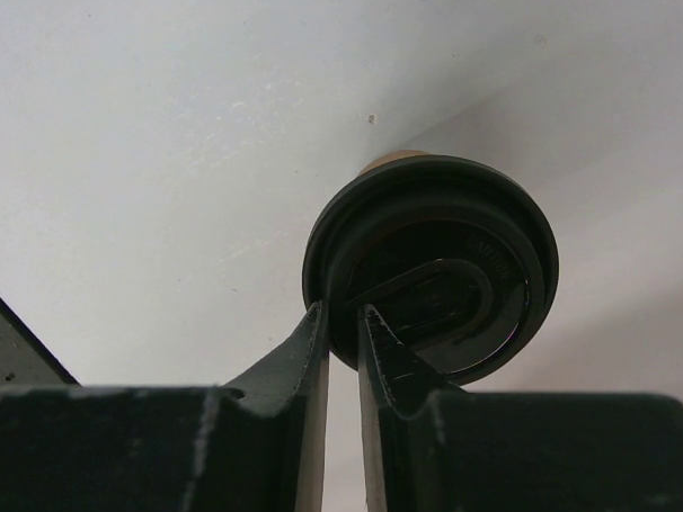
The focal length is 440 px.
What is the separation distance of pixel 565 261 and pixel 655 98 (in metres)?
0.091

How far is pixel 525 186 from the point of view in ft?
0.756

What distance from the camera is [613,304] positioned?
0.256m

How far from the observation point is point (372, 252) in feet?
0.448

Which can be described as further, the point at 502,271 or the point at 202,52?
the point at 202,52

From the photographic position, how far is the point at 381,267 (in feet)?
0.454

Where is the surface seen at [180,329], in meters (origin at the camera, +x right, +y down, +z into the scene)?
(-0.100, 0.046, 0.274)

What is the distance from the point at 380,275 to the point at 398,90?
4.54 inches

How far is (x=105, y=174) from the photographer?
0.776 feet

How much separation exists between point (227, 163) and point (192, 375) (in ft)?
0.472

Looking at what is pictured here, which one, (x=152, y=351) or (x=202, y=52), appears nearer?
(x=202, y=52)

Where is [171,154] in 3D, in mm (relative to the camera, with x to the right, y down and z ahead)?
(-88, -53, 231)

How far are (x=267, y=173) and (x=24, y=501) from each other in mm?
213

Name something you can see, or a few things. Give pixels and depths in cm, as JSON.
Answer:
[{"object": "takeout coffee", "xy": [433, 213], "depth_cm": 13.0}]

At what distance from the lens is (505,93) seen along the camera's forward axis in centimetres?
21.3

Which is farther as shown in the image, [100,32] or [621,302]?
[621,302]

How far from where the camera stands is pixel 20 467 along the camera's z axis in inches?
1.23

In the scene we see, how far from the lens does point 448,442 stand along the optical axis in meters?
0.034
